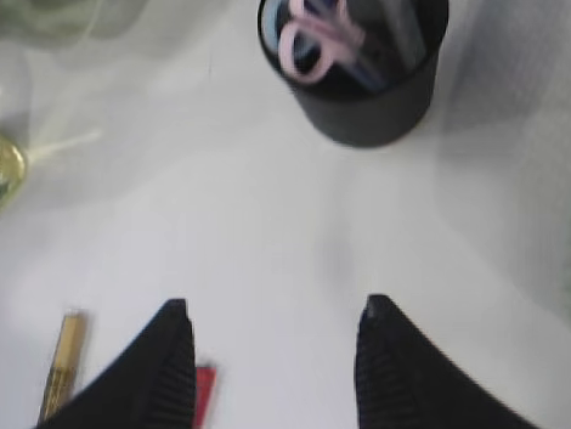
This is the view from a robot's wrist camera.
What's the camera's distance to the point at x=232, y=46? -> 374mm.
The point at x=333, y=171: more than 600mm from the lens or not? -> Nope.
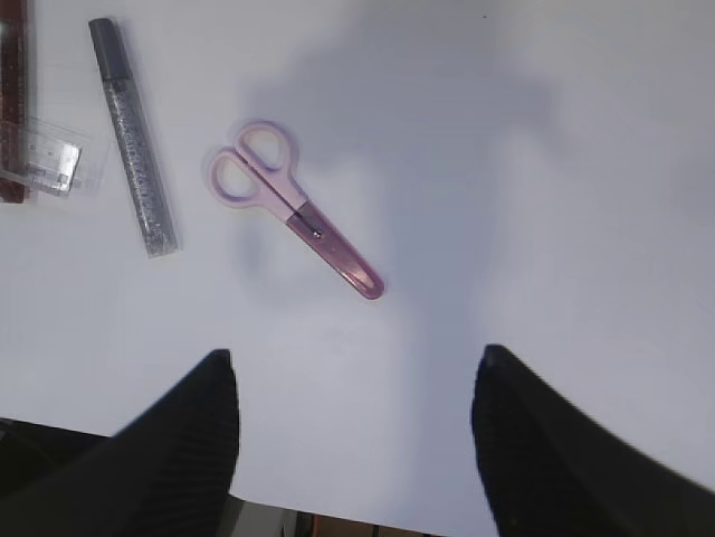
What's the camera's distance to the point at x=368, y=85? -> 308mm.
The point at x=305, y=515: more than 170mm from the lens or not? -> Yep.
